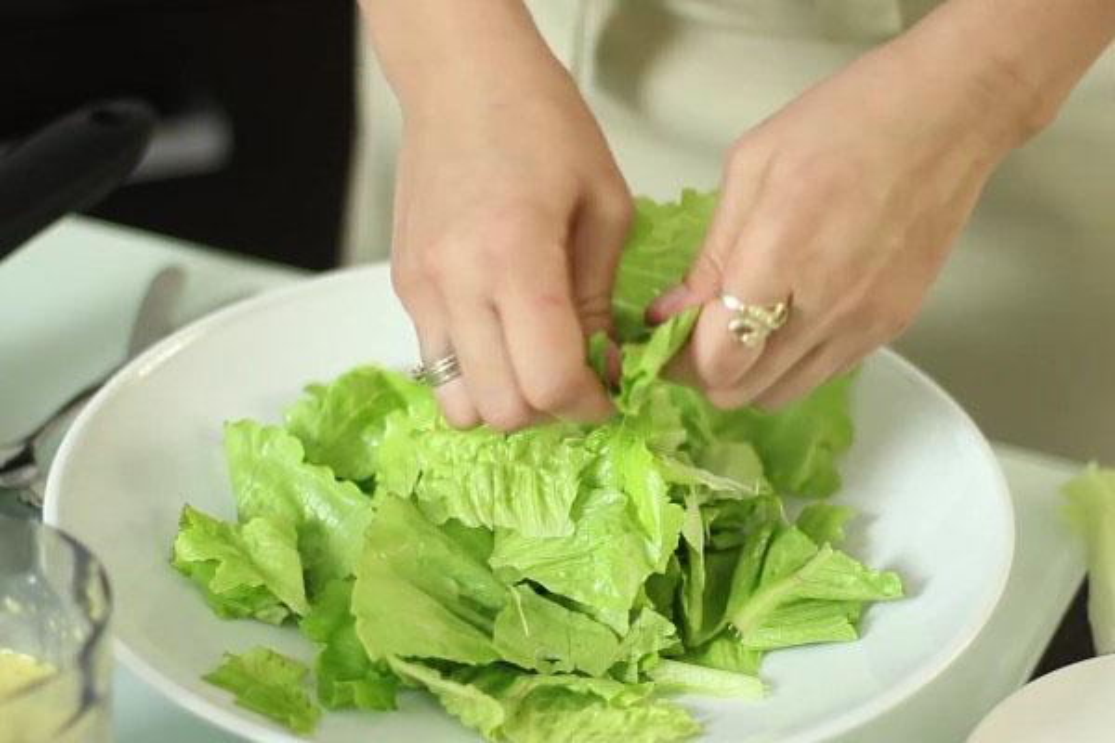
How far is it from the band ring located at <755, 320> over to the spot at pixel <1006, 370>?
approx 15.8 inches
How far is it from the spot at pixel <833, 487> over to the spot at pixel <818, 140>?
approx 6.4 inches
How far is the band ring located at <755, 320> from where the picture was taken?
It's about 36.0 inches away.
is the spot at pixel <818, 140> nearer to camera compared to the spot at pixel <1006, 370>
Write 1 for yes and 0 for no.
1
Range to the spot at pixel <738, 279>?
Depth: 35.9 inches.
